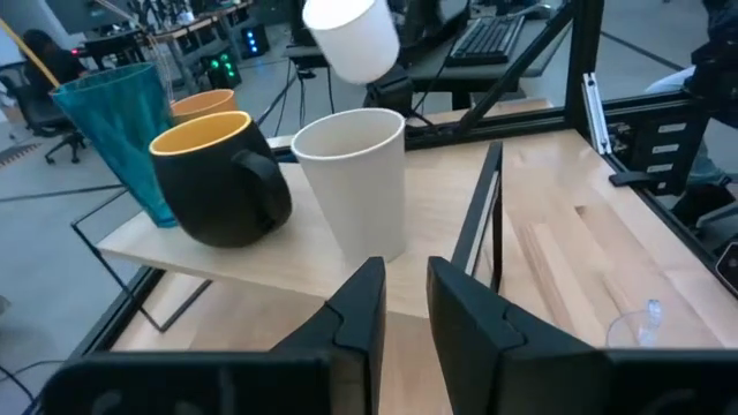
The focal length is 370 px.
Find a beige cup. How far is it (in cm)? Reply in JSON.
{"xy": [354, 179], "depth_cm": 24.4}
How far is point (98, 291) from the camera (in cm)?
217.6
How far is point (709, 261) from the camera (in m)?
0.43
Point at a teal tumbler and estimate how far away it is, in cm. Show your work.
Location: (115, 115)
Edges: (107, 164), (169, 113)
Size in pixels = sqrt((169 - 107)^2 + (164 - 113)^2) = 80 px
Actual size ≈ 7.8 cm
Depth = focal length * actual size / size in pixels = 370 * 7.8 / 80 = 36.1 cm
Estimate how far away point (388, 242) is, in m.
0.29
